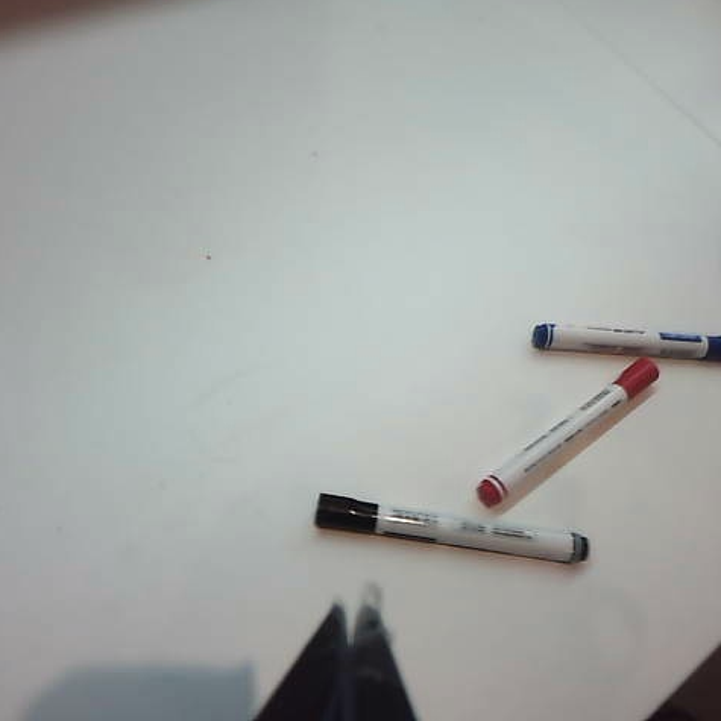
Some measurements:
how far do I still have to push forward to be even with the black cap at [339, 512]
Reply in plain English.
=> 20.2 cm forward.
how far do I still have to push forward to be even with the blue marker
Reply in plain English.
=> 33.1 cm forward.
Give the lateral move that would center the gripper on the blue marker. Reply in plain English.
=> 12.7 cm right to line up with the blue marker.
